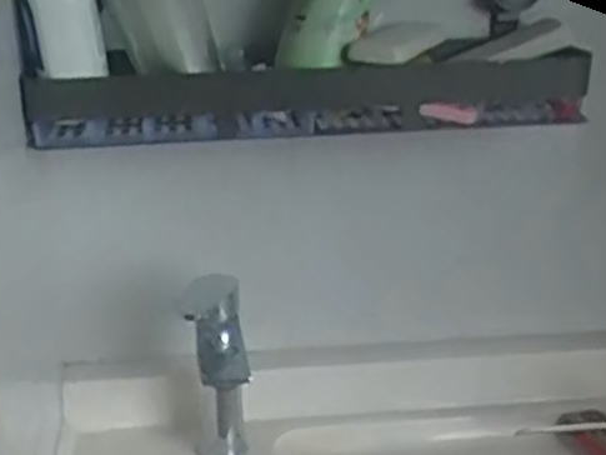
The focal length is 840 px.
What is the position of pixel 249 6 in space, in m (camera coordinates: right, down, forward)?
(-0.051, -0.208, 0.789)

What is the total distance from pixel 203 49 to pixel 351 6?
5.19 inches

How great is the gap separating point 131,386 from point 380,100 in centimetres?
39.1

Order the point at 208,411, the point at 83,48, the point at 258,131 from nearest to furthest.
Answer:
the point at 83,48, the point at 258,131, the point at 208,411

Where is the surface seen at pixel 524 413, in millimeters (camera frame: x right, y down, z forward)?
(251, 211, 965)

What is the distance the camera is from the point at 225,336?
0.77 m

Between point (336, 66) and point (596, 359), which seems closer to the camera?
point (336, 66)

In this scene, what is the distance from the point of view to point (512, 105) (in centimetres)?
74.5

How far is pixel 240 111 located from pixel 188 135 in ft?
0.23

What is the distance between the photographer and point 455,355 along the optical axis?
1.03 meters

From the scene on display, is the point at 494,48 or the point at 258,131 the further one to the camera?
the point at 494,48

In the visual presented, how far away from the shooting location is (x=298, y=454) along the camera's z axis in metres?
1.01

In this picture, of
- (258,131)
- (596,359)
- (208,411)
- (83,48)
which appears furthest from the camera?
(596,359)

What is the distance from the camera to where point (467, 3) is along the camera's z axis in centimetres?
81.7

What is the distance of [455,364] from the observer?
3.379 ft

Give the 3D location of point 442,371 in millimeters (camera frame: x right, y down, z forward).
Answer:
(173, 179, 1049)

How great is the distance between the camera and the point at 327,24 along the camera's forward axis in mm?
708

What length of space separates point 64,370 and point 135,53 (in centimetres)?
34.3

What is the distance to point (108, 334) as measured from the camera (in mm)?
858

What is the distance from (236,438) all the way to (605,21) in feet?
1.79

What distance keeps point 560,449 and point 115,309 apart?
46.9 centimetres

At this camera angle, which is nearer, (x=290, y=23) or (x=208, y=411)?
(x=290, y=23)

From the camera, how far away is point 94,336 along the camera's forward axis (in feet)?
2.81
